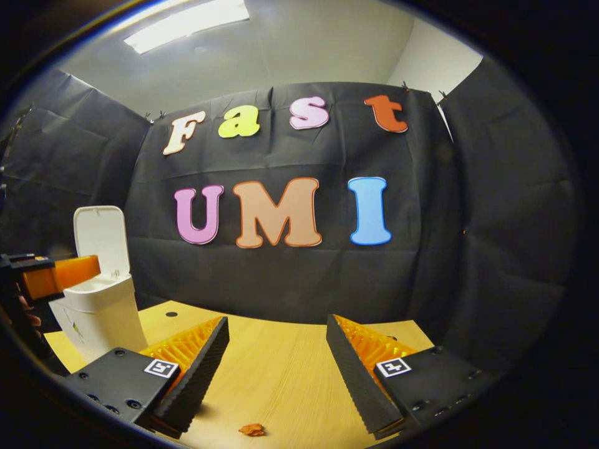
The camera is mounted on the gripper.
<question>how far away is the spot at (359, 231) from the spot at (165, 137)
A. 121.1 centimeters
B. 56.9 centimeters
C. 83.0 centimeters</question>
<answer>A. 121.1 centimeters</answer>
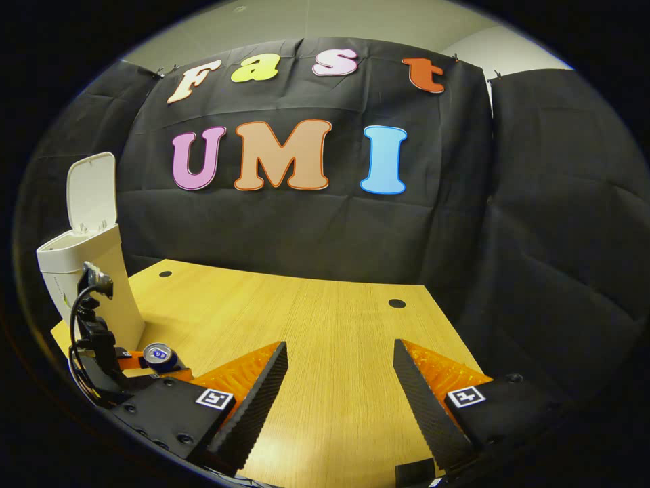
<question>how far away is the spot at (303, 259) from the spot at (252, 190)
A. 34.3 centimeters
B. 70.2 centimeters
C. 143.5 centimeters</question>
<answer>A. 34.3 centimeters</answer>
